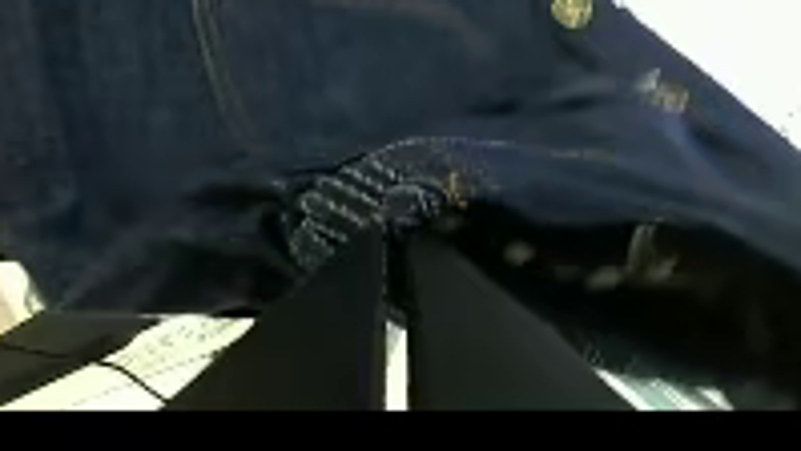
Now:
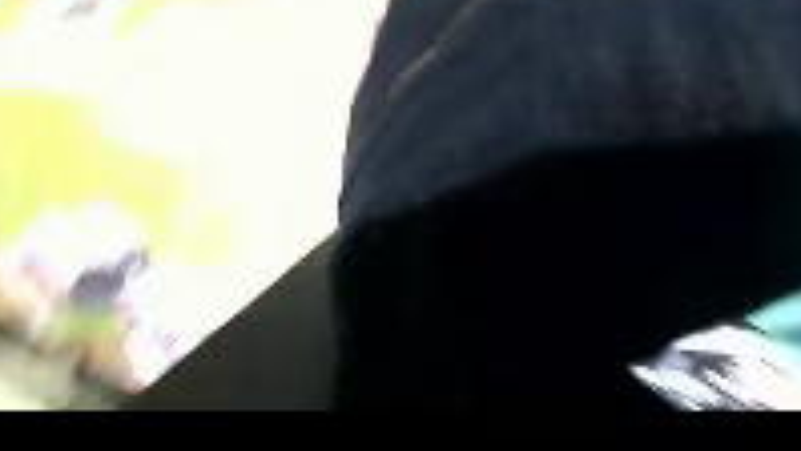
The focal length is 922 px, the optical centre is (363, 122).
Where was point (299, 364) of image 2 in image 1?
on the gripper
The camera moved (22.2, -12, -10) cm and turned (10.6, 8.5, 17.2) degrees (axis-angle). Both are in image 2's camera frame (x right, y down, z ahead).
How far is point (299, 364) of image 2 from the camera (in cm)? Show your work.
In image 1: it moves with the camera, so can't triangulate
Estimated depth ≈ 10.9 cm
